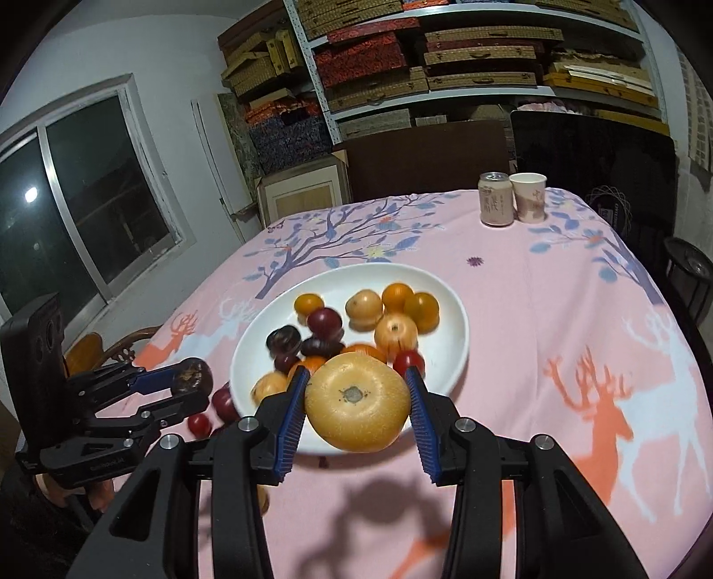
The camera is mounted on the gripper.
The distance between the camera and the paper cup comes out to 37.2 cm.
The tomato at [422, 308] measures 3.2 cm across.
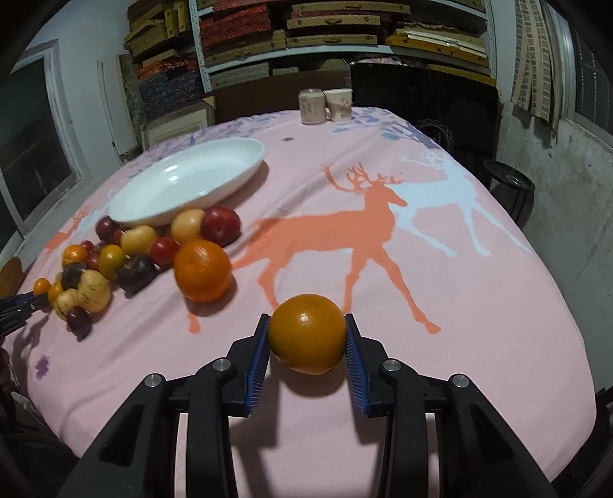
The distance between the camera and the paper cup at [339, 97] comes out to 46.3 cm.
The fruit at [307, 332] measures 3.5 cm across.
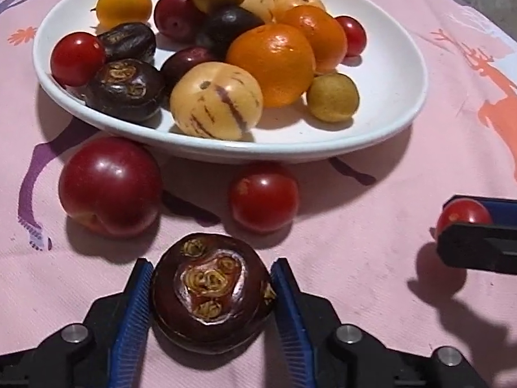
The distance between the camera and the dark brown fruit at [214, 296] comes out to 10.2 cm.
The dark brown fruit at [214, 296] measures 3.9 cm across.
